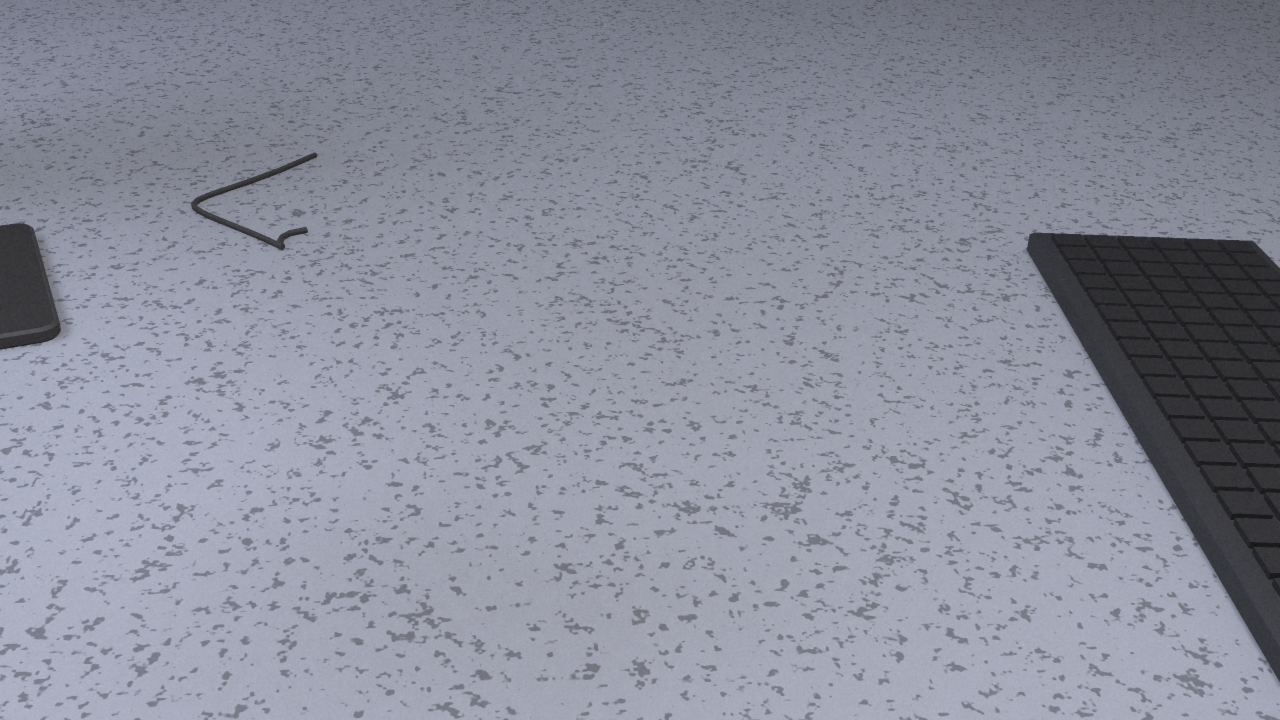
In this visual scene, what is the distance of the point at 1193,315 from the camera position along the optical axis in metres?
0.684

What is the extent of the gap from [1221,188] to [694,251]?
378mm

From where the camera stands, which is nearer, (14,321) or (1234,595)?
(1234,595)

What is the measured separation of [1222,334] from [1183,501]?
0.150 m

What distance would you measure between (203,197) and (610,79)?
1.224ft

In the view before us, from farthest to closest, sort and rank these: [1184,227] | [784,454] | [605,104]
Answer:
[605,104] > [1184,227] > [784,454]

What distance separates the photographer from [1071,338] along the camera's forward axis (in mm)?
695

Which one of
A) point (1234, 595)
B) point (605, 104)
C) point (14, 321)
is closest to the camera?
point (1234, 595)

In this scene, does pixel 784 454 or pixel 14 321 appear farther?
pixel 14 321

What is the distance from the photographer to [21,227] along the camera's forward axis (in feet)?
2.482

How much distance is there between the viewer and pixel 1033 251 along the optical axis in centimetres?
77.7

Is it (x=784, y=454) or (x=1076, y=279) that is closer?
(x=784, y=454)

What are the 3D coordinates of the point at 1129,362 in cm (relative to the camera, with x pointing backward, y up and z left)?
(-64.3, -0.1, -23.1)

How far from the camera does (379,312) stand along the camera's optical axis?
69.6 centimetres

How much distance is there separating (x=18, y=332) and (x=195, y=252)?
127 millimetres

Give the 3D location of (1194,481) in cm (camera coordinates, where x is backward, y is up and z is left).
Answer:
(-55.2, -4.9, -22.5)

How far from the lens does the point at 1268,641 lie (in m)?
0.472

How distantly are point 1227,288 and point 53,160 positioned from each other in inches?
27.96

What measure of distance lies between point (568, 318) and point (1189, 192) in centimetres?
45.1

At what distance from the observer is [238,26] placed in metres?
1.183

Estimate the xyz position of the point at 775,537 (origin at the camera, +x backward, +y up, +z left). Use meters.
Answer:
(-0.532, -0.069, -0.053)

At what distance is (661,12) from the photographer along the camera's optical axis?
4.191 feet

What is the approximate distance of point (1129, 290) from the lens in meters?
0.712
